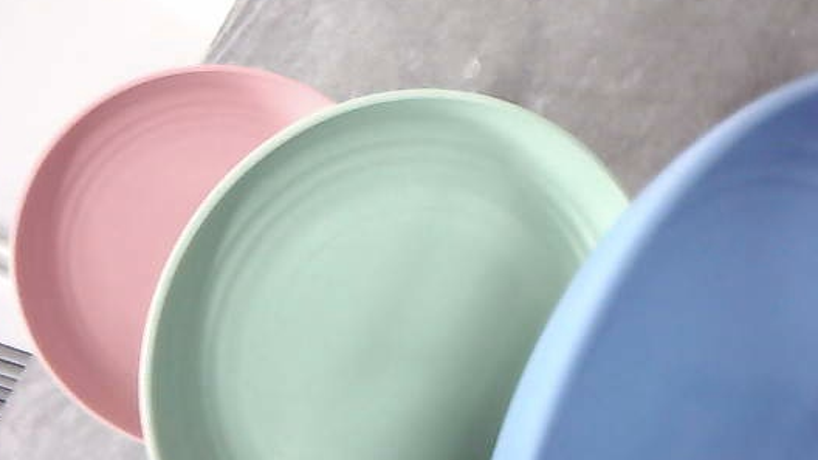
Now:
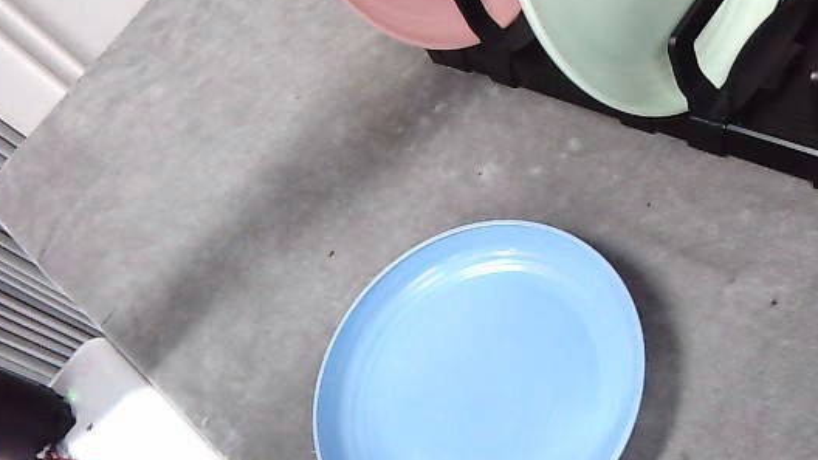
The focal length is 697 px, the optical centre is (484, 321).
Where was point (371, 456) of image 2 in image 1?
out of view
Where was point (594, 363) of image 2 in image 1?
out of view
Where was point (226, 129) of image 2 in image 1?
out of view
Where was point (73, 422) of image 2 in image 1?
out of view
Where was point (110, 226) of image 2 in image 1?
out of view
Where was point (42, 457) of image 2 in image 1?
out of view
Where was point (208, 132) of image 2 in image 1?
out of view
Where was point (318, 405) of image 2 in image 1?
out of view
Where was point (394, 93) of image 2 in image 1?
hidden
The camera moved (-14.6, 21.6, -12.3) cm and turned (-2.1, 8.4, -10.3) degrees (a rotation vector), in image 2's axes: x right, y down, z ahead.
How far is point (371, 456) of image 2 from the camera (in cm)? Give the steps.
In image 1: out of view, so can't triangulate
Depth by eye: about 40.1 cm
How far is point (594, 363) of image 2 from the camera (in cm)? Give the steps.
In image 1: out of view, so can't triangulate
Depth by eye: about 37.5 cm
